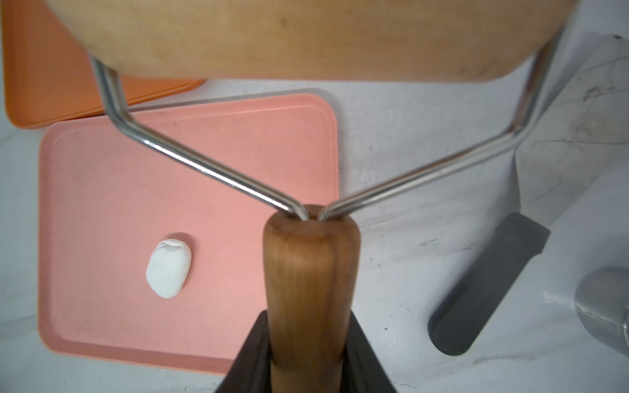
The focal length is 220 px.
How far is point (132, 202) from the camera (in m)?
0.266
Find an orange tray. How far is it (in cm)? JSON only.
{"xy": [51, 92], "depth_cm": 29.4}
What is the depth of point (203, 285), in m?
0.247
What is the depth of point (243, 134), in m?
0.245
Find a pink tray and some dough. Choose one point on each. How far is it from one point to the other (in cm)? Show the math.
Pink tray: pixel (121, 199), depth ≈ 26.9 cm
Dough: pixel (171, 257), depth ≈ 23.9 cm
Gap in the image plane ≈ 9.9 cm
Depth gap = 26.9 - 23.9 = 3.0 cm
Distance = sqrt(gap in the image plane^2 + depth gap^2) = sqrt(9.9^2 + 3.0^2) = 10.3 cm
